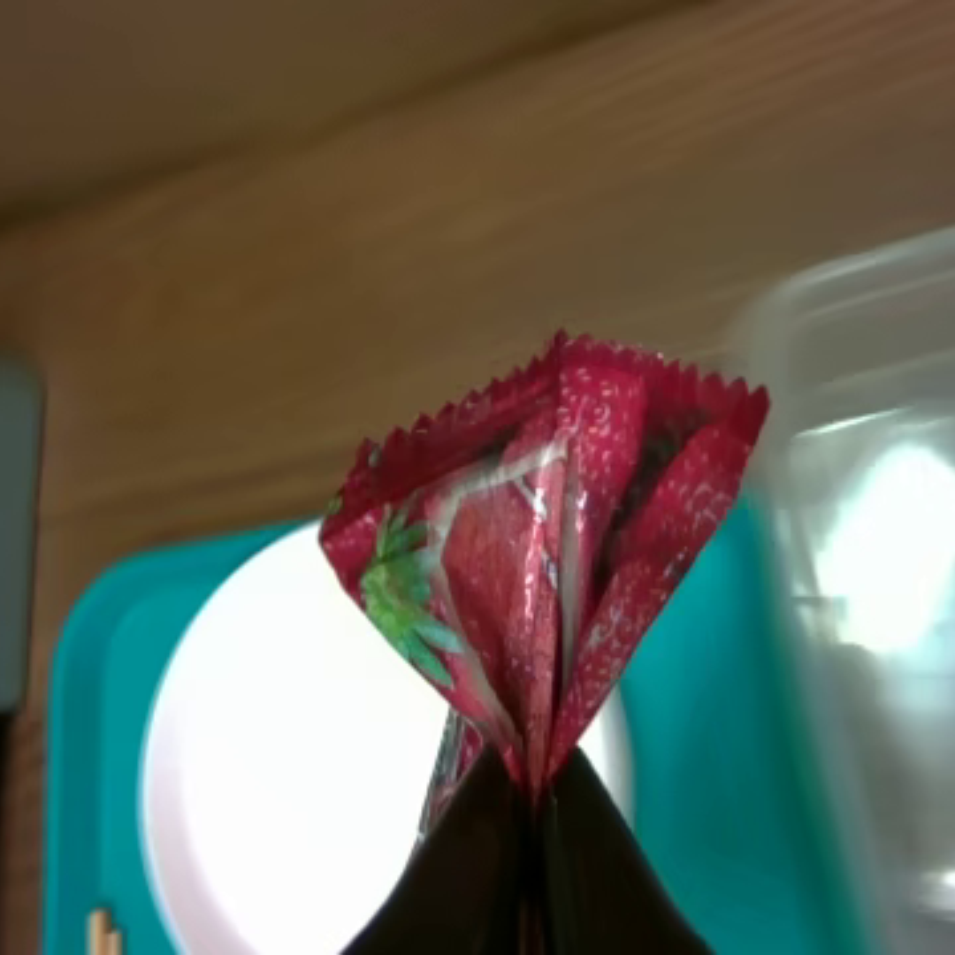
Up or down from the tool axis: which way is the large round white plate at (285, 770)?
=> Down
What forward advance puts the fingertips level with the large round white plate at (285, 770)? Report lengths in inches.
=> 6.7 inches
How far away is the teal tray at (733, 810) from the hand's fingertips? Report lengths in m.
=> 0.202 metres
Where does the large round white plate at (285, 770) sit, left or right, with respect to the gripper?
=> Left
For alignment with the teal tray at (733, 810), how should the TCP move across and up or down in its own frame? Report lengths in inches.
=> Right 2.5 inches; down 5.5 inches
